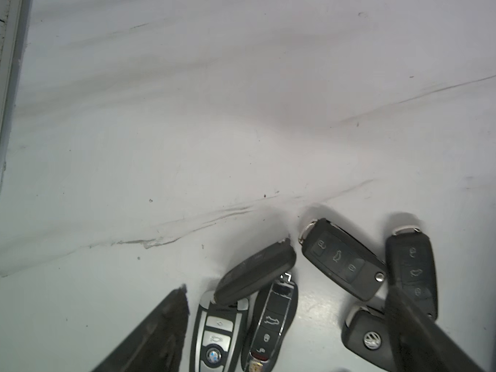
From the wrist camera's point of view, how high or low is the slim black key at pixel 272,322 relative to the gripper's aim?
Jog 9.6 cm down.
For the fingertips to meet the silver BMW key at pixel 217,332, what sideways, vertical and forward/back shift is required?
It needs 4.5 cm to the left, 10.7 cm down and 4.8 cm forward.
What's the forward offset of the slim black key at pixel 272,322 from the fingertips along the tool axis?
4.9 cm along the approach axis.
how much to nudge the hand left or right for the slim black key at pixel 272,322
Looks like 0.3 cm to the left.
